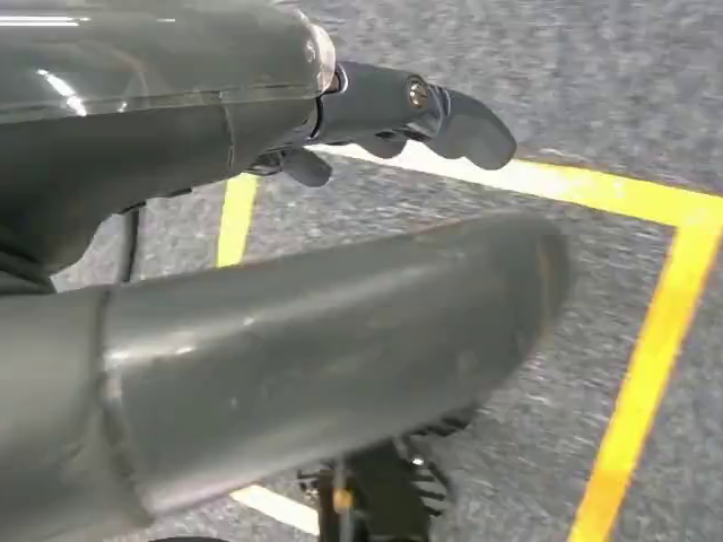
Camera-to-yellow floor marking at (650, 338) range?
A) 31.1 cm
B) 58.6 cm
B)
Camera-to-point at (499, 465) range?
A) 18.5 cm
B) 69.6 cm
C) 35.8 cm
B)
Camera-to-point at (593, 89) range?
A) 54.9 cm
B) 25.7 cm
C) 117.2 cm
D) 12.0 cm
A)
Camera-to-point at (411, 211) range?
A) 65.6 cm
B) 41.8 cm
A)
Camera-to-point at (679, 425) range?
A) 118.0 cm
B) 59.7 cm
B)
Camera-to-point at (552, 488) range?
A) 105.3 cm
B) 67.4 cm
B)
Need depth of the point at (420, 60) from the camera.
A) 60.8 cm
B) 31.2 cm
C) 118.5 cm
A)
